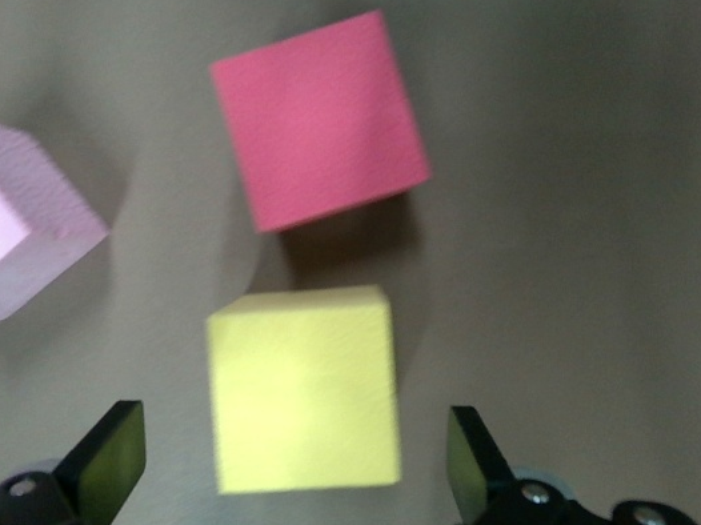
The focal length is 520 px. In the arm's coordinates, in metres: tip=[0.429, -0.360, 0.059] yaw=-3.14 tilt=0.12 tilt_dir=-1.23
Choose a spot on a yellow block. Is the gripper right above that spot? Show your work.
Yellow block: at (300, 360)
Going straight down, the gripper lands at: (298, 426)
Offset right in the image: about 0.001 m
Offset up in the image: about 0.022 m
Image right, in the arm's axes = (cos(yaw), sin(yaw)) = (cos(-3.14), sin(-3.14)) = (-1.000, -0.002)
Image up, in the arm's axes = (-sin(yaw), cos(yaw)) = (0.002, -1.000)
Move = offset right * image right + offset up * image up = 0.001 * (-1.000, -0.002) + 0.022 * (0.002, -1.000) = (-0.001, -0.022) m
Goal = tip + move = (0.429, -0.360) + (-0.001, -0.022) = (0.428, -0.382) m
Length of the move = sqrt((-0.001)^2 + (-0.022)^2) = 0.022 m
Lined up (within 0.02 m)? 0.022 >= 0.02, so no
